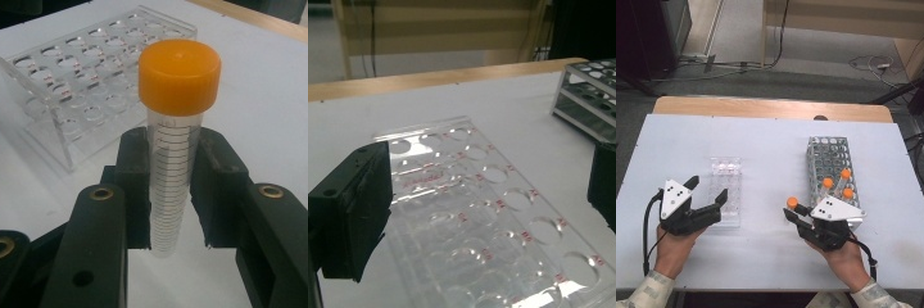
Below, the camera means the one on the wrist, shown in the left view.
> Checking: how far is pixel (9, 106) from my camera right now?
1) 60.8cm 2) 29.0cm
2
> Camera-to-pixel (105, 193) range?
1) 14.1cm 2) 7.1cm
2
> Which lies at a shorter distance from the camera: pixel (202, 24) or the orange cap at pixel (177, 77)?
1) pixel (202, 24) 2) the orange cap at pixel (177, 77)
2
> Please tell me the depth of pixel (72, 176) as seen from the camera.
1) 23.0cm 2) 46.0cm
1
